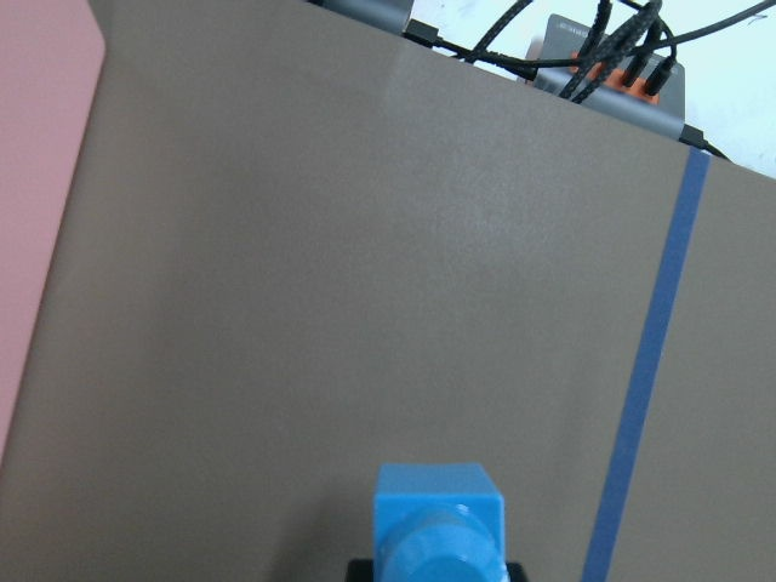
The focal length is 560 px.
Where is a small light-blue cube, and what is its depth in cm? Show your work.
Location: (437, 509)
Opposite edges: (372, 522), (503, 522)
Size in the image = 503 - 372 = 131 px
Real size ≈ 3.2 cm
Distance from the camera = focal length · real size / size in the image = 560 · 3.2 / 131 = 13.7 cm
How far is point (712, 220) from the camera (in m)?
0.245
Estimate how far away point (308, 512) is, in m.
0.206
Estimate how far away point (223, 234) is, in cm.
21.8
